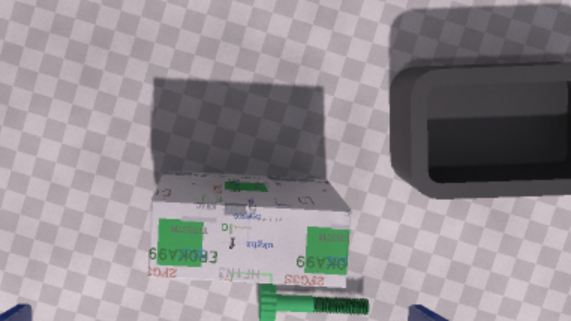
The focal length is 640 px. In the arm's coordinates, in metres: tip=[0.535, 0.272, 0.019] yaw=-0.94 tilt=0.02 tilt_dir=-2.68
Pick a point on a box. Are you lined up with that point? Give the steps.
Box: at (249, 230)
Going straight down, the gripper lands at: (220, 219)
Gap right in the picture ≈ 0.011 m
Gap up in the picture ≈ -0.005 m
Picture right, in the arm's axes = (cos(yaw), sin(yaw)) = (cos(-0.94), sin(-0.94)) = (0.590, -0.808)
Picture up, in the arm's axes = (-sin(yaw), cos(yaw)) = (0.808, 0.590)
Move = gap right × picture right + gap up × picture up = 0.011 × (0.590, -0.808) + (-0.005) × (0.808, 0.590) = (0.002, -0.012) m
Goal = tip + move = (0.535, 0.272) + (0.002, -0.012) = (0.537, 0.260) m
Distance to move = √(0.002² + (-0.012)²) = 0.012 m
Lined up (within 0.02 m)? 0.012 < 0.02, so yes
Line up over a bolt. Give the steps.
Bolt: at (304, 303)
Going straight down, the gripper lands at: (220, 219)
Gap right in the picture ≈ 0.040 m
Gap up in the picture ≈ -0.054 m
Picture right, in the arm's axes = (cos(yaw), sin(yaw)) = (cos(-0.94), sin(-0.94)) = (0.590, -0.808)
Picture up, in the arm's axes = (-sin(yaw), cos(yaw)) = (0.808, 0.590)
Move = gap right × picture right + gap up × picture up = 0.040 × (0.590, -0.808) + (-0.054) × (0.808, 0.590) = (-0.020, -0.064) m
Goal = tip + move = (0.535, 0.272) + (-0.020, -0.064) = (0.515, 0.208) m
Distance to move = √((-0.020)² + (-0.064)²) = 0.067 m
Lined up before moving (within 0.02 m)? 0.067 ≥ 0.02, so no
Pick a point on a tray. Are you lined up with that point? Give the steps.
Tray: at (508, 129)
Going straight down, the gripper lands at: (220, 219)
Gap right in the picture ≈ 0.138 m
Gap up in the picture ≈ 0.028 m
Picture right, in the arm's axes = (cos(yaw), sin(yaw)) = (cos(-0.94), sin(-0.94)) = (0.590, -0.808)
Picture up, in the arm's axes = (-sin(yaw), cos(yaw)) = (0.808, 0.590)
Move = gap right × picture right + gap up × picture up = 0.138 × (0.590, -0.808) + 0.028 × (0.808, 0.590) = (0.104, -0.095) m
Goal = tip + move = (0.535, 0.272) + (0.104, -0.095) = (0.639, 0.177) m
Distance to move = √(0.104² + (-0.095)²) = 0.141 m
Lined up (within 0.02 m)? 0.141 ≥ 0.02, so no
